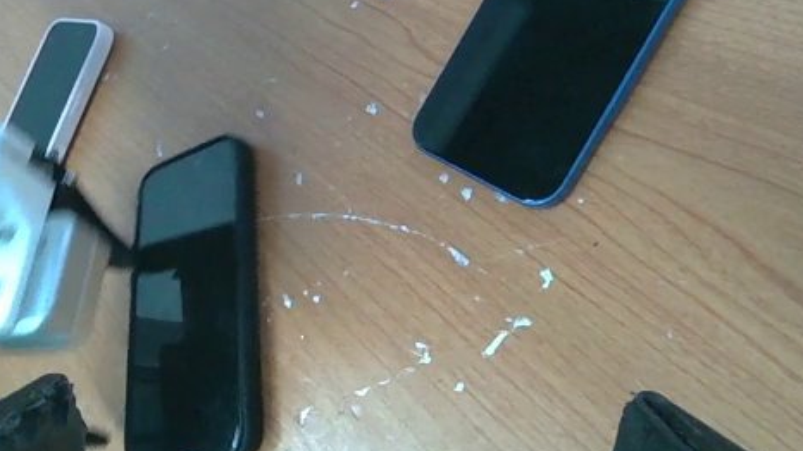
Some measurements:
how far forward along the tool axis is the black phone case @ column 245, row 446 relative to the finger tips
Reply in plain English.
The approach depth from the fingertips to the black phone case @ column 245, row 446 is about 12.1 cm.

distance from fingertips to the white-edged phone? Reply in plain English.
The gap from the gripper tips to the white-edged phone is around 40.5 cm.

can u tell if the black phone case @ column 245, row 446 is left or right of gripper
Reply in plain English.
The black phone case @ column 245, row 446 is positioned to the gripper's left.

